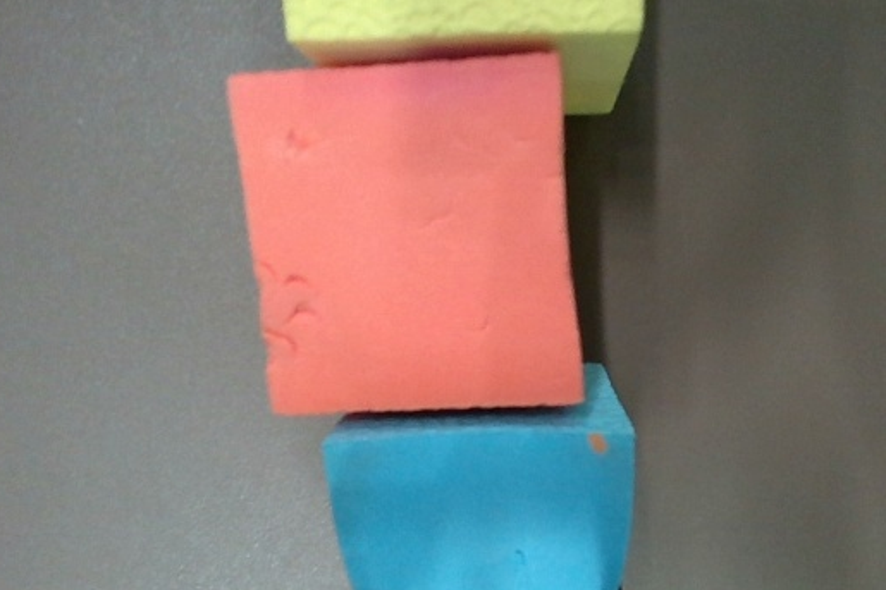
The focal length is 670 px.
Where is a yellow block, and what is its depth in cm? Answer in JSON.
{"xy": [461, 11], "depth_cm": 10.9}
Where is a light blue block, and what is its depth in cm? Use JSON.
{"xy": [480, 544], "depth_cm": 12.7}
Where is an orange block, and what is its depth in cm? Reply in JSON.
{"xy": [417, 236], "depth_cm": 12.0}
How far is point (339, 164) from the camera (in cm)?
11.7
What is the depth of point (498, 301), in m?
0.12
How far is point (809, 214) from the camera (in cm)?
19.4
